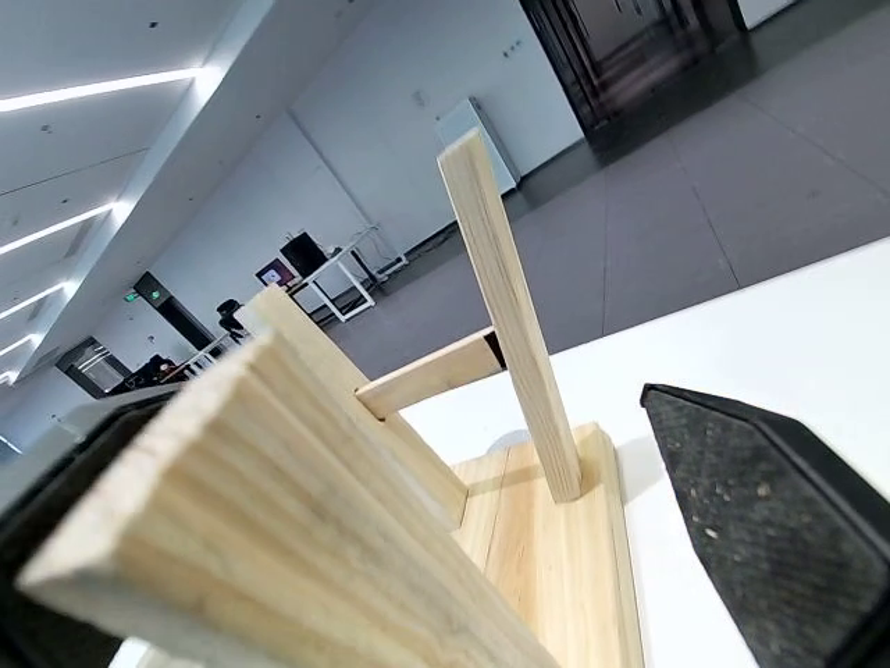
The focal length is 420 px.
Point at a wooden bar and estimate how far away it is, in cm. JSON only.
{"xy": [465, 163], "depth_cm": 17.8}
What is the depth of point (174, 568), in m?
0.041
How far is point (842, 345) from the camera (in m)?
0.263
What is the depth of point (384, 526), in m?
0.079
